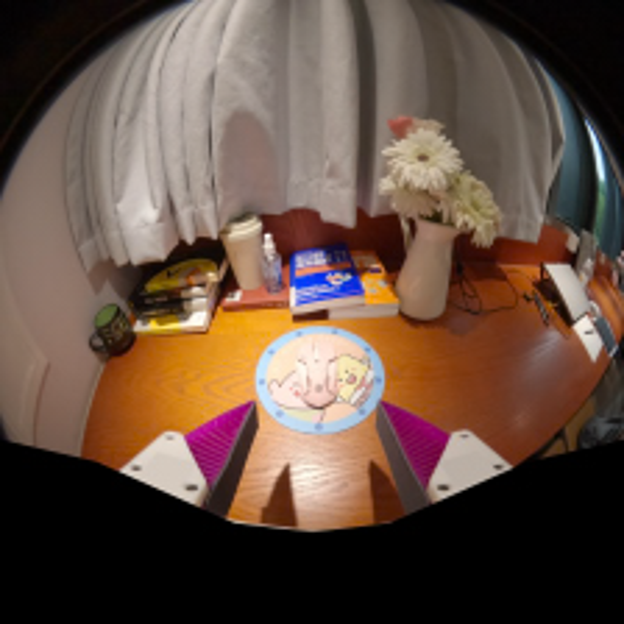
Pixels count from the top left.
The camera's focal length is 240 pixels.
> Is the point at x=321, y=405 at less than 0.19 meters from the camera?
no
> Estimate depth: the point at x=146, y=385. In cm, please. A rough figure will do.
39
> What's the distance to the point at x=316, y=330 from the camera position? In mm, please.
479
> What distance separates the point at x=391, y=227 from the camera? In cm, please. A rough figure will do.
59
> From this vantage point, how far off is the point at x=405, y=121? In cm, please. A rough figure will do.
27
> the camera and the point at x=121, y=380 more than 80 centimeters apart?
no
